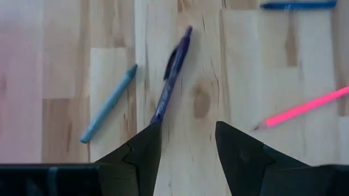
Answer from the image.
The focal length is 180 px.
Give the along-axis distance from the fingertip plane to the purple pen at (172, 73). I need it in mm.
About 76 mm, forward only.
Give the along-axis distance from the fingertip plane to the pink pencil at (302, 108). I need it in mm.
About 78 mm, forward only.
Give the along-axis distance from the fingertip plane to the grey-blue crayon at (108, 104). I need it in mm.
About 61 mm, forward only.
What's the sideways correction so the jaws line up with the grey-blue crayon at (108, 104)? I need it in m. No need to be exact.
Close to 0.08 m to the left.
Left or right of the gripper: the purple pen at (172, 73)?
Looks like left.
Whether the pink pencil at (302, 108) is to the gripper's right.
Yes.
